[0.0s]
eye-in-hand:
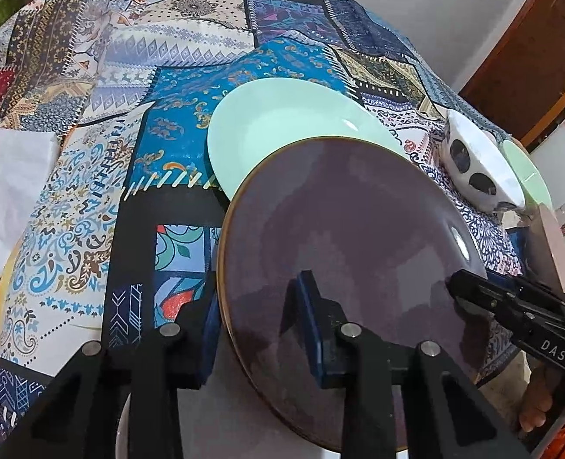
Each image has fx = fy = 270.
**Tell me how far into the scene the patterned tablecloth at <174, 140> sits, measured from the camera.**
17.6 cm

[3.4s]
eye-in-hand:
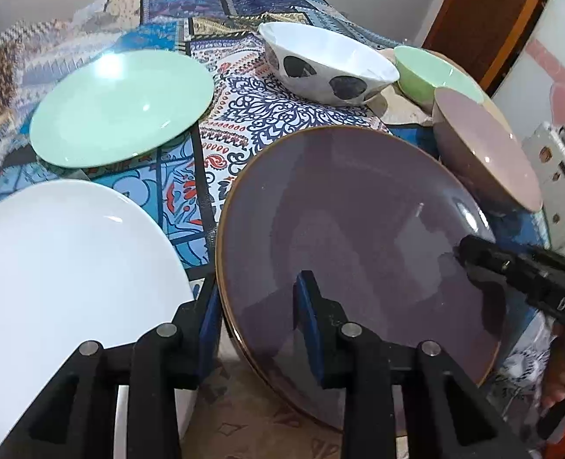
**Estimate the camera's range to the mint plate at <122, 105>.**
19.4 cm

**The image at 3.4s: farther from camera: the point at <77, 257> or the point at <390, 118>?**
the point at <390, 118>

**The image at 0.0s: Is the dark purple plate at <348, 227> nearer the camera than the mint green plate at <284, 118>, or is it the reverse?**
the dark purple plate

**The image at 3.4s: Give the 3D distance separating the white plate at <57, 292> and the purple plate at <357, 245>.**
17.6 cm

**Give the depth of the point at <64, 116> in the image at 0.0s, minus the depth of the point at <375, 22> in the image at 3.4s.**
-116.7 cm

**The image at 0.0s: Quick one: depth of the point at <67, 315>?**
11.5 cm

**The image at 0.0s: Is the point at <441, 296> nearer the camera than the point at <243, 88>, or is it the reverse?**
the point at <441, 296>

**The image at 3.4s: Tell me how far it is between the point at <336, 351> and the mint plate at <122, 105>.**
25.2 cm

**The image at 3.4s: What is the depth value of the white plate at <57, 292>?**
10.8 cm

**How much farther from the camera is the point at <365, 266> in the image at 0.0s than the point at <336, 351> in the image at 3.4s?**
8.1 cm

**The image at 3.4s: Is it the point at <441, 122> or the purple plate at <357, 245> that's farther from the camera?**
the point at <441, 122>

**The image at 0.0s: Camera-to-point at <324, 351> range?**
7.3 cm

